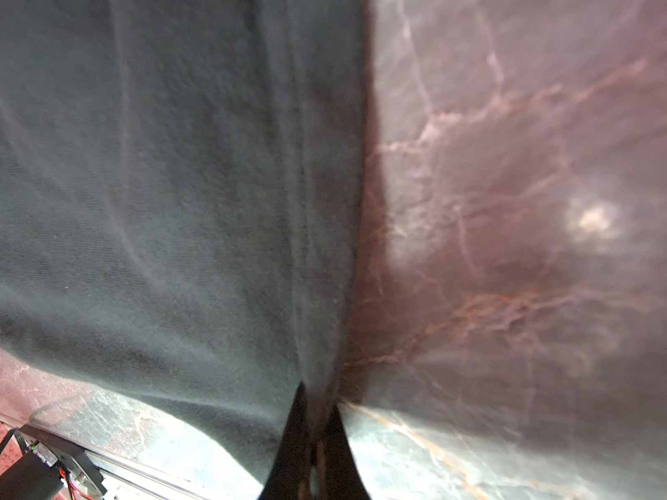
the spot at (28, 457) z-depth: 0.308 m
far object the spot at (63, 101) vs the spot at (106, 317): the spot at (106, 317)
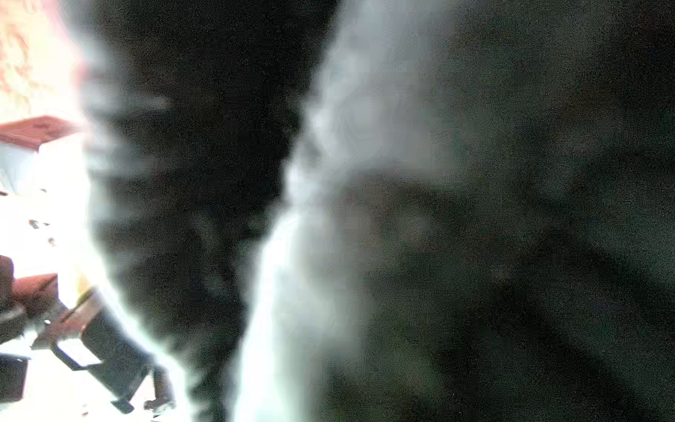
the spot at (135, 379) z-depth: 0.150 m
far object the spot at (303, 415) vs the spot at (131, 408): the spot at (131, 408)
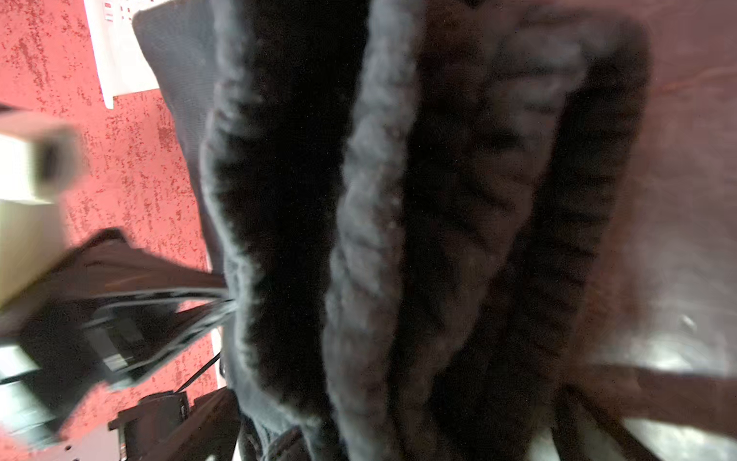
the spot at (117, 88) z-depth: 0.388 m
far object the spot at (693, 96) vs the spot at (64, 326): the spot at (64, 326)
